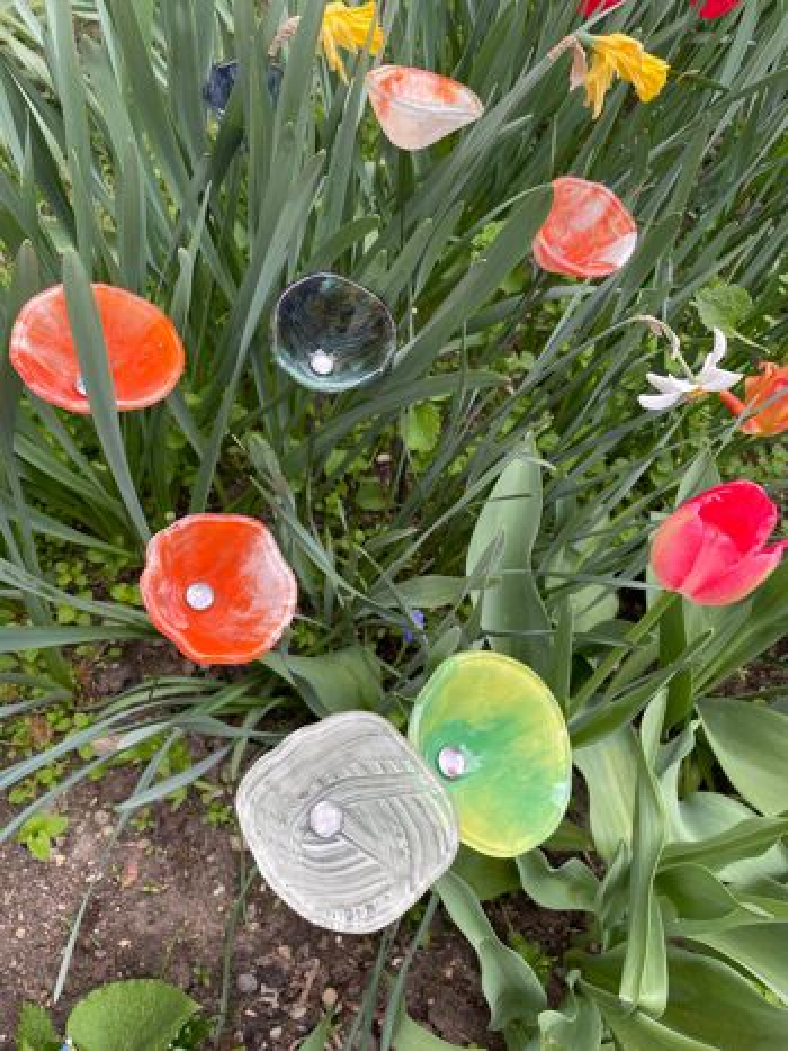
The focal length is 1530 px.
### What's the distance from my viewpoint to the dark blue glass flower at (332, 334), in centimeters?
83.8 centimeters

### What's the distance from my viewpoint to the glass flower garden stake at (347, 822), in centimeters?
78.0 centimeters

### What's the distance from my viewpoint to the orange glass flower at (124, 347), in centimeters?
78.7 centimeters

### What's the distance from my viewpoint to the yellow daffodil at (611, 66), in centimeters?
85.5 centimeters

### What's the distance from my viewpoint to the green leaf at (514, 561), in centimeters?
90.7 centimeters

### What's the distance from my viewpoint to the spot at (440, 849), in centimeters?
74.9 centimeters

